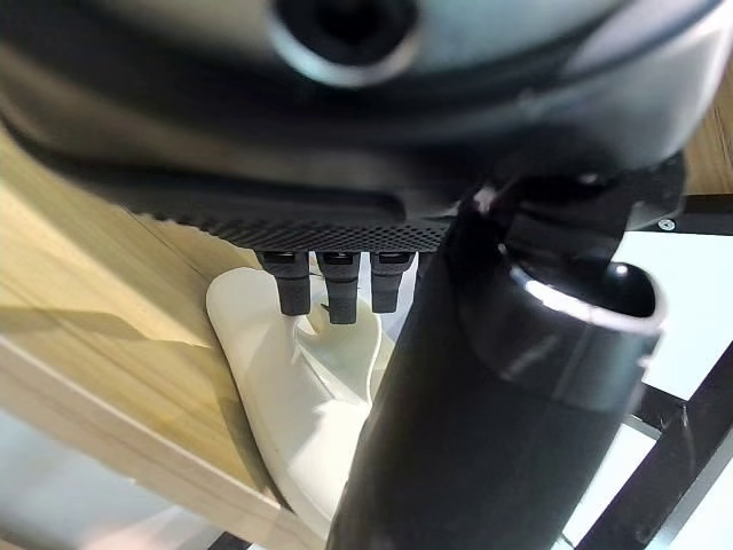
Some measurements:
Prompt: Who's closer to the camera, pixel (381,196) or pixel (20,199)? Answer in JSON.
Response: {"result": "pixel (381,196)"}

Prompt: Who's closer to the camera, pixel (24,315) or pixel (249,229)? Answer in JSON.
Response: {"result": "pixel (249,229)"}

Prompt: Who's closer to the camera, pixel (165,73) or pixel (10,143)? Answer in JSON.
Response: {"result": "pixel (165,73)"}

